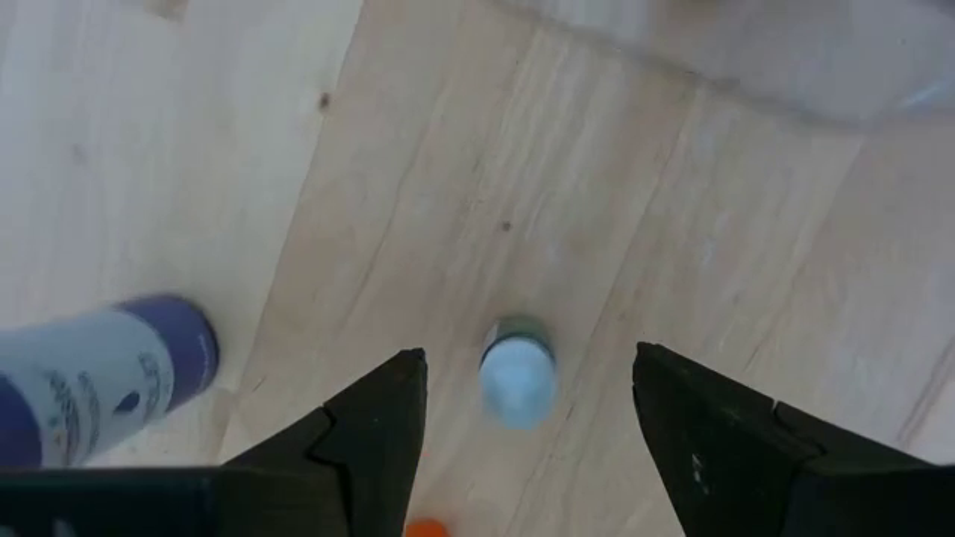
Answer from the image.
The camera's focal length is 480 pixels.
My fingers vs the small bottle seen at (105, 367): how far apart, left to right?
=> It comes to 9.5 cm left.
